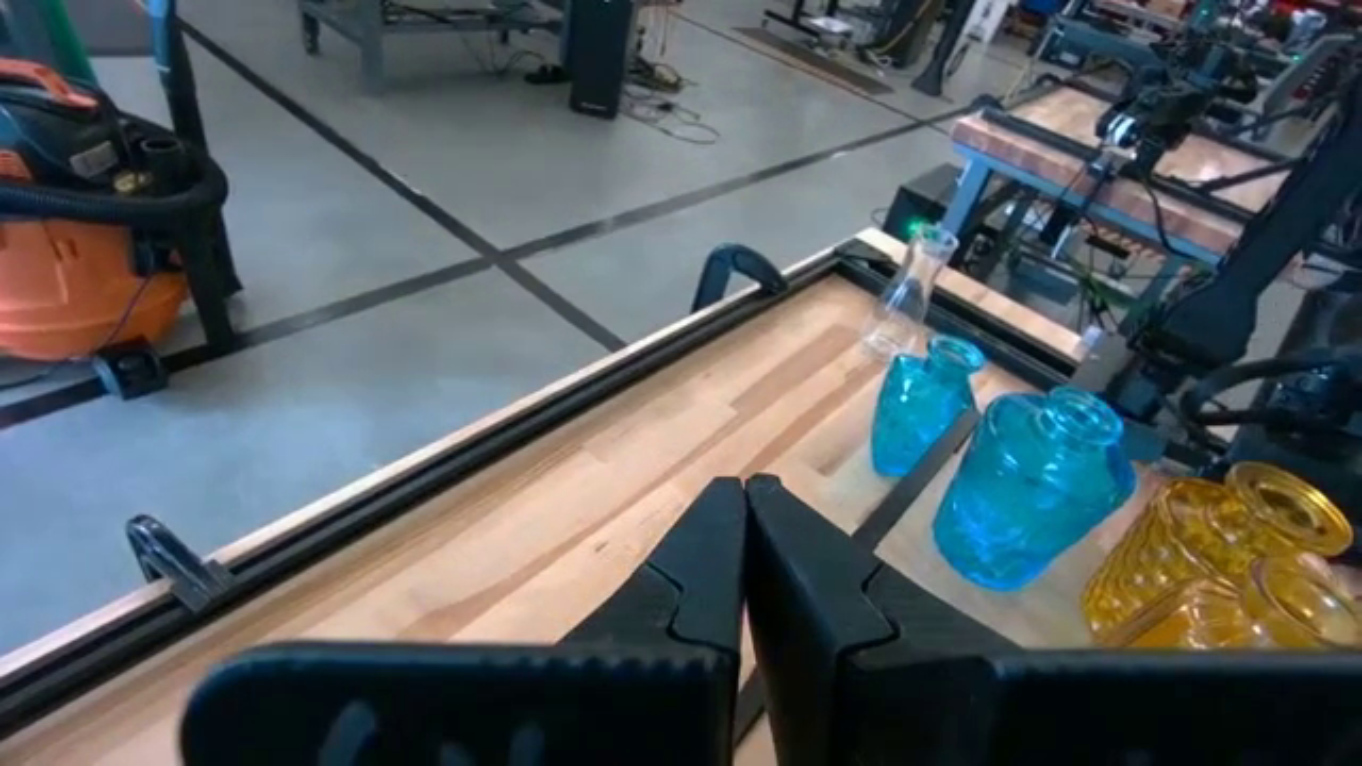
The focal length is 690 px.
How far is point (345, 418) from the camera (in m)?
1.655
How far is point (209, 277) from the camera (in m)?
1.597
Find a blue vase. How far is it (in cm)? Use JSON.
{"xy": [1043, 479], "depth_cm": 29.6}
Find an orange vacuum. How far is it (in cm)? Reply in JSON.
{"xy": [111, 188], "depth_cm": 138.6}
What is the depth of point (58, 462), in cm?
138.7
